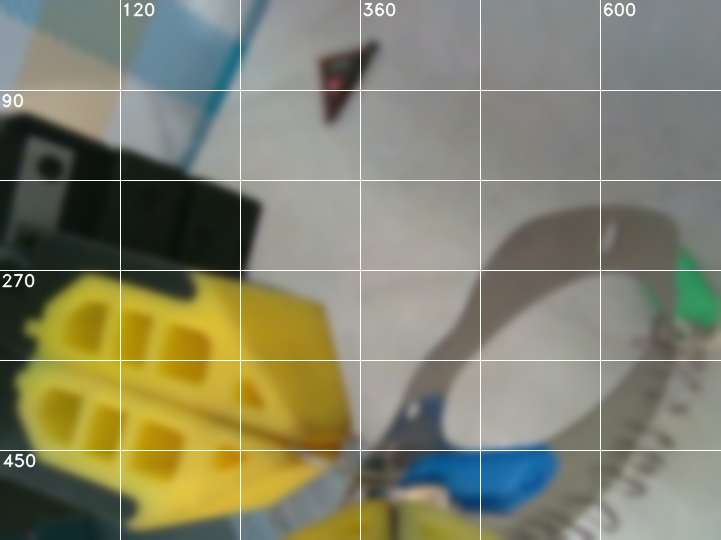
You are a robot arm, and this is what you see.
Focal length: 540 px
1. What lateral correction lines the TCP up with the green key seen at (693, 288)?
That's 0.13m to the right.
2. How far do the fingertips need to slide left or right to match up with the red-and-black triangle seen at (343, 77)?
Roughly 0.04m to the left.
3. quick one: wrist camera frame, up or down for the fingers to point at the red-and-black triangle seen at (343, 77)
Move the hand up.
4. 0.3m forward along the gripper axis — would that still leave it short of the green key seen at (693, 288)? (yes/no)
No.
